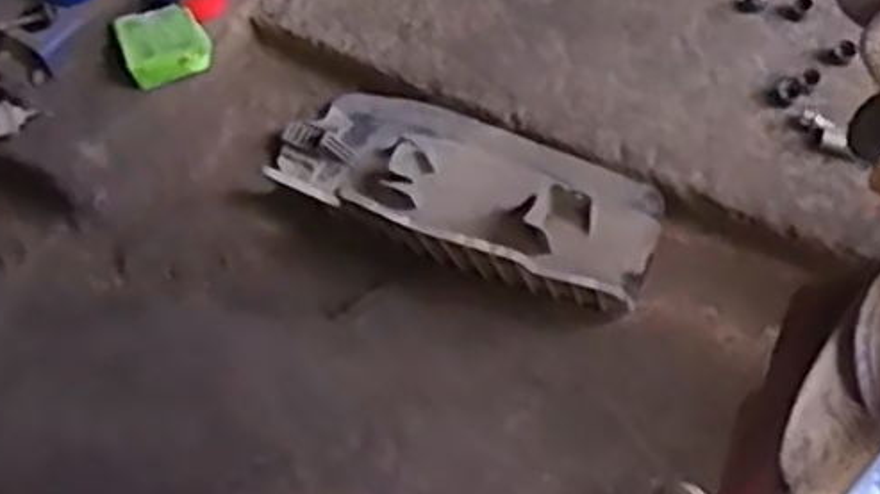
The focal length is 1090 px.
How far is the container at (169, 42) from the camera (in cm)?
120.2
